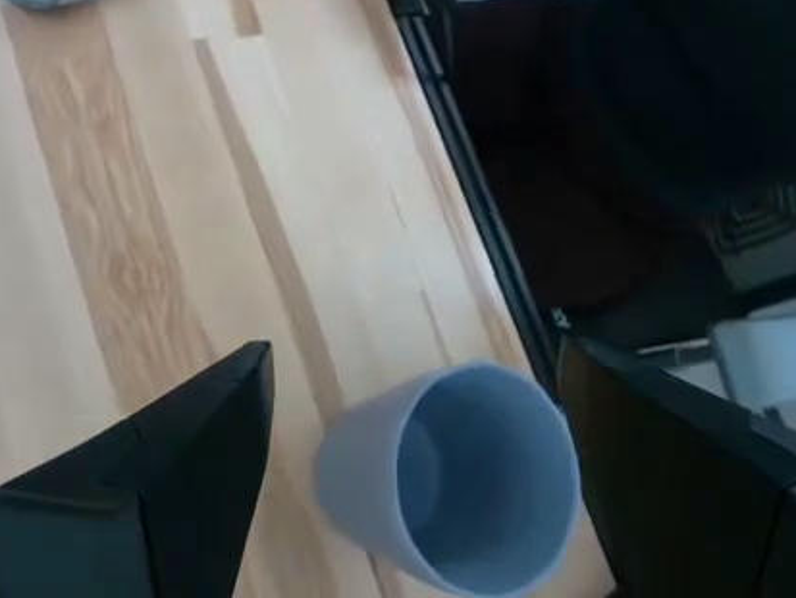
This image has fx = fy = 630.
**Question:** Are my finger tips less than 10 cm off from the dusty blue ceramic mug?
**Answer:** no

